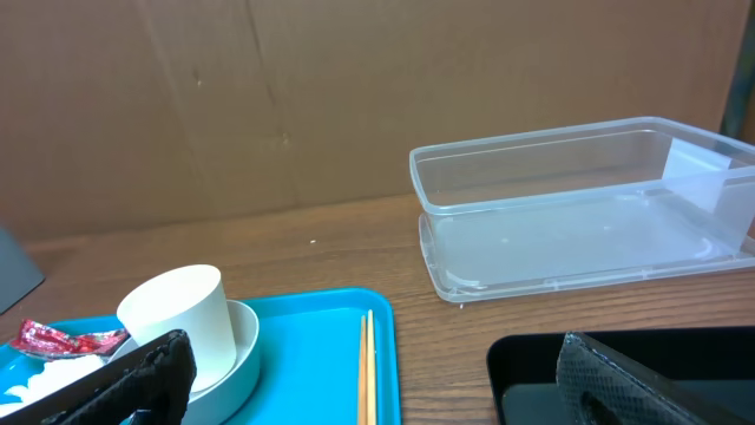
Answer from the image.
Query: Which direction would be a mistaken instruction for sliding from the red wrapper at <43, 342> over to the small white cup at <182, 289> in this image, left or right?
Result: left
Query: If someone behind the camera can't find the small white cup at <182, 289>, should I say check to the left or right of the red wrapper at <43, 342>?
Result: right
